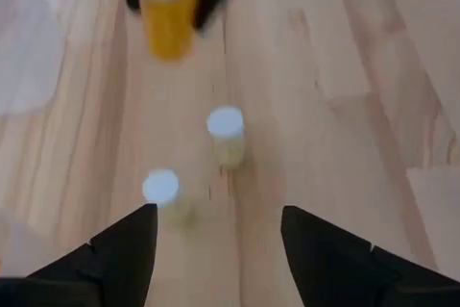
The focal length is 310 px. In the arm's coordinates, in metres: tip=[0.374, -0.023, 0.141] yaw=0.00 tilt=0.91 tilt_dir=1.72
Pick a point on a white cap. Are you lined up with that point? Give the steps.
White cap: pixel (161, 184)
Going straight down, the gripper lands at: (250, 297)
Offset right in the picture ~ -0.052 m
Offset up in the picture ~ 0.063 m
Picture right, in the arm's axes = (cos(yaw), sin(yaw)) = (cos(0.00), sin(0.00)) = (1.000, 0.000)
Picture up, in the arm's axes = (-sin(yaw), cos(yaw)) = (0.000, 1.000)
Move = offset right * picture right + offset up * picture up = -0.052 * (1.000, 0.000) + 0.063 * (0.000, 1.000) = (-0.052, 0.063) m
New position = tip + move = (0.374, -0.023) + (-0.052, 0.063) = (0.322, 0.040) m
Length of the move = sqrt((-0.052)**2 + 0.063**2) = 0.082 m
Lined up (within 0.02 m)? 0.082 >= 0.02, so no
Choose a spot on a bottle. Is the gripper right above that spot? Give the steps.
Bottle: pixel (226, 120)
Going straight down, the gripper lands at: (250, 297)
Offset right in the picture ~ -0.004 m
Offset up in the picture ~ 0.111 m
Picture right, in the arm's axes = (cos(yaw), sin(yaw)) = (cos(0.00), sin(0.00)) = (1.000, 0.000)
Picture up, in the arm's axes = (-sin(yaw), cos(yaw)) = (0.000, 1.000)
Move = offset right * picture right + offset up * picture up = -0.004 * (1.000, 0.000) + 0.111 * (0.000, 1.000) = (-0.004, 0.111) m
New position = tip + move = (0.374, -0.023) + (-0.004, 0.111) = (0.370, 0.088) m
Length of the move = sqrt((-0.004)**2 + 0.111**2) = 0.111 m
Lined up (within 0.02 m)? 0.111 >= 0.02, so no
